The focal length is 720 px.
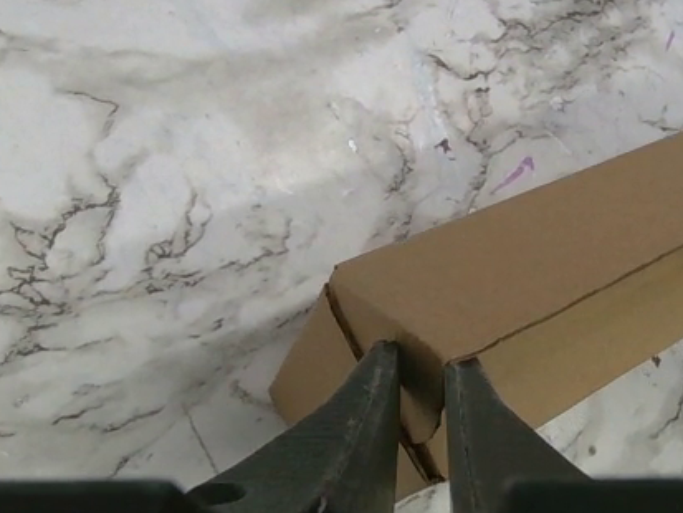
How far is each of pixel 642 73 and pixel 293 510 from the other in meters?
0.316

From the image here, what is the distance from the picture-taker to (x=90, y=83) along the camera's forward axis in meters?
0.237

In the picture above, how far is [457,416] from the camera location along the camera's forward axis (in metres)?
0.100

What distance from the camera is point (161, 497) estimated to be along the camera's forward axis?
0.038 meters

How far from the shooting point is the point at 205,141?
0.811ft

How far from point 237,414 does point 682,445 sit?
203 mm

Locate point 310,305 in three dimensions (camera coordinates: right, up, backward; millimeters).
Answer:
(-10, -17, -253)

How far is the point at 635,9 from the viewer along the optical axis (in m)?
0.324

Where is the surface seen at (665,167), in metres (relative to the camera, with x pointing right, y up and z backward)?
(0.093, 0.026, -0.195)

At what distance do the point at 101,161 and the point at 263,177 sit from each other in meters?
0.050

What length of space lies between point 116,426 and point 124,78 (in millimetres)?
108

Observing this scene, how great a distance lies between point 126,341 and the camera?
0.761 ft

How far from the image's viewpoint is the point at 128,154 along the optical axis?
238 mm

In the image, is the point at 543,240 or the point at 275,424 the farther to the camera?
the point at 275,424

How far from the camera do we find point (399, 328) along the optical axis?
14.5 cm

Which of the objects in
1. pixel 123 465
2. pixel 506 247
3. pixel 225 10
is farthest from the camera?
pixel 225 10

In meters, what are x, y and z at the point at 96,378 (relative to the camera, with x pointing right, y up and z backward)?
(-0.072, -0.037, -0.228)

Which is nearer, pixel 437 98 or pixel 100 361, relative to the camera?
pixel 100 361

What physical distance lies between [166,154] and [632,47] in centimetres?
21.8

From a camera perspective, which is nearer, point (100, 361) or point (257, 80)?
point (100, 361)

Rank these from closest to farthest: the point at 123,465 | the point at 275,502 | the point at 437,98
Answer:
the point at 275,502, the point at 123,465, the point at 437,98

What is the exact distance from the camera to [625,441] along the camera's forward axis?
11.65 inches

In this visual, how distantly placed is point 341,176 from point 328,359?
0.095m
